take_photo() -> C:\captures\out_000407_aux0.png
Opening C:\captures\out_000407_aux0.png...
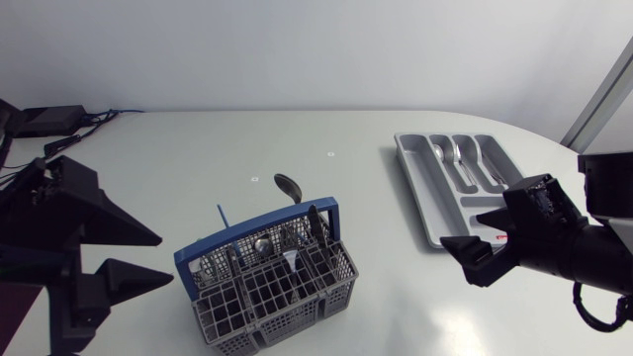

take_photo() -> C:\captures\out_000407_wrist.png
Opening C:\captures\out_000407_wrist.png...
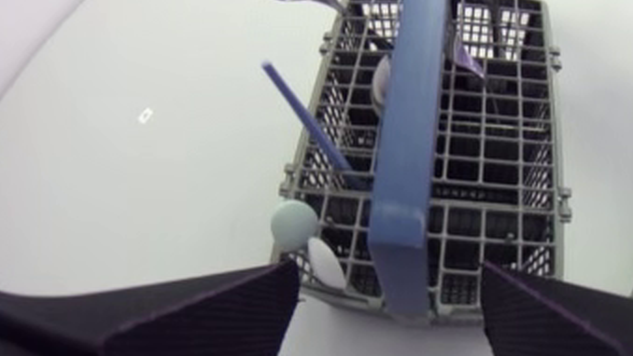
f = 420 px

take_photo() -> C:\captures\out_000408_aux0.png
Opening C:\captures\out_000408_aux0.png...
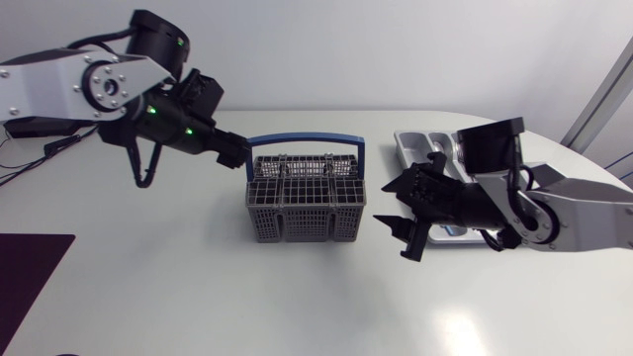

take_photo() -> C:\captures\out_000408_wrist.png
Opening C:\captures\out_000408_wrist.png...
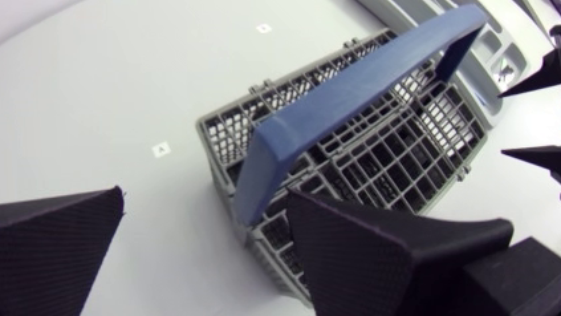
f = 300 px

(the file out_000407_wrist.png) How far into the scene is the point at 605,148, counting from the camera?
Approx. 31.1 cm.
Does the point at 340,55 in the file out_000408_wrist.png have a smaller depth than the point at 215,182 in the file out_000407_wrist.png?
Yes.
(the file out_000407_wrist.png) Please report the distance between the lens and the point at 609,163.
Approx. 30.5 cm.
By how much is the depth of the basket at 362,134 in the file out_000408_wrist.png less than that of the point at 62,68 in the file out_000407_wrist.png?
34.8 cm.
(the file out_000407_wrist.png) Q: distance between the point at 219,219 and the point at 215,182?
Approx. 3.8 cm.
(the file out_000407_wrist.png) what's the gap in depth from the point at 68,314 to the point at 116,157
Approx. 39.7 cm.
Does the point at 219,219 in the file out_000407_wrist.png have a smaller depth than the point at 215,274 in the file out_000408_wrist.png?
No.
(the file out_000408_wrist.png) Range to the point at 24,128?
Approx. 29.9 cm.
